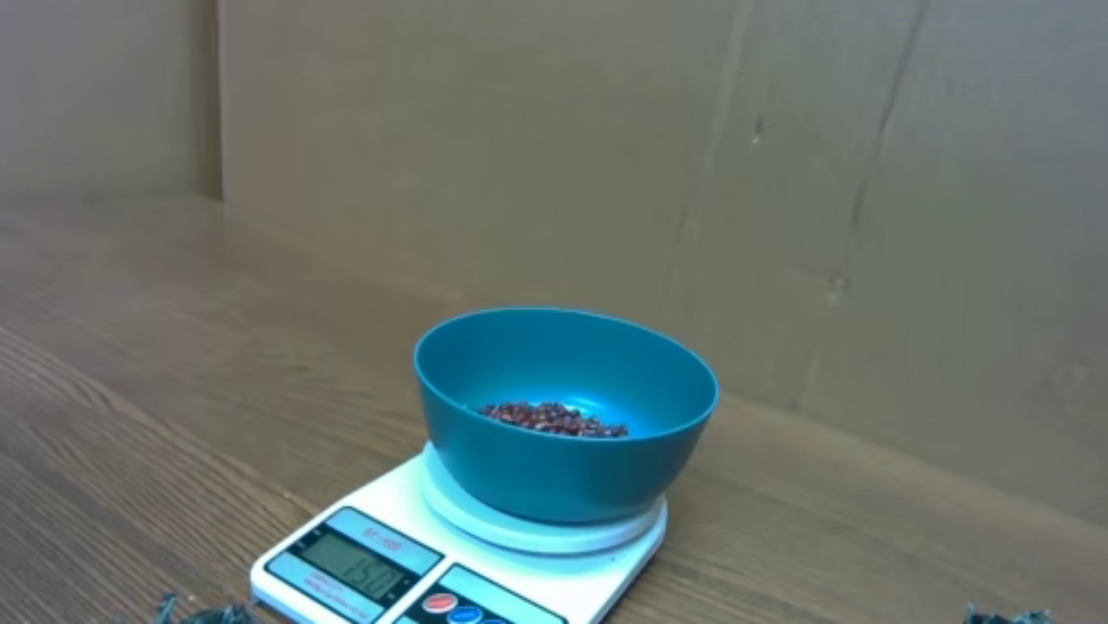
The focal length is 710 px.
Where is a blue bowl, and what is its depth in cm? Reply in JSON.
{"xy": [507, 356], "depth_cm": 45.6}
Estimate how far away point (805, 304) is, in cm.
61.0
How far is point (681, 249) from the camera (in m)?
0.652
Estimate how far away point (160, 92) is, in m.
0.901
